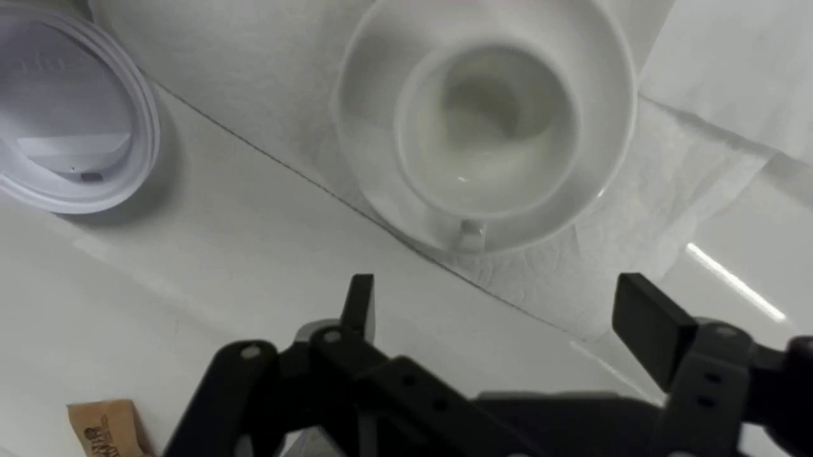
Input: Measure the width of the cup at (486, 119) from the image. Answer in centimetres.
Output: Looks like 7.6 centimetres.
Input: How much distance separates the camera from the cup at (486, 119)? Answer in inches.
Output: Estimated at 7.9 inches.
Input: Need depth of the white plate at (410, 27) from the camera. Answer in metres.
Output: 0.187 metres, roughly.
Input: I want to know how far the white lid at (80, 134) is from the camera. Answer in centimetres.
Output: Approximately 22.1 centimetres.
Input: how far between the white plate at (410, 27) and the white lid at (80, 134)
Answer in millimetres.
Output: They're about 164 millimetres apart.
